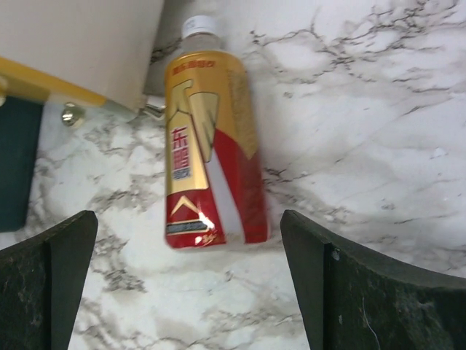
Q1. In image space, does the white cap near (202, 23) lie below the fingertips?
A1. no

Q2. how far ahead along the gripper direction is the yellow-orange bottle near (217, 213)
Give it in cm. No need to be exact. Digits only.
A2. 3

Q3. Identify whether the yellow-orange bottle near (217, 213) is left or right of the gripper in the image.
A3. right

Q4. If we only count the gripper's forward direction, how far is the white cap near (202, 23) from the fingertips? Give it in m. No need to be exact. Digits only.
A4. 0.17

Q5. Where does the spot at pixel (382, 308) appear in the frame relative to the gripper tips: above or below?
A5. below

